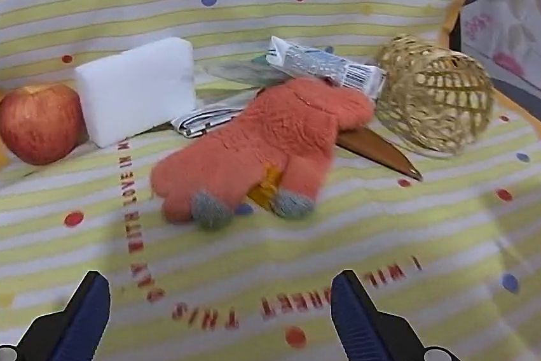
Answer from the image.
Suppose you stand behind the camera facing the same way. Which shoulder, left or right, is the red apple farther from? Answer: Right
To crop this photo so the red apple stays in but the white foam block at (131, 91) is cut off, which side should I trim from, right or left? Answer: Right
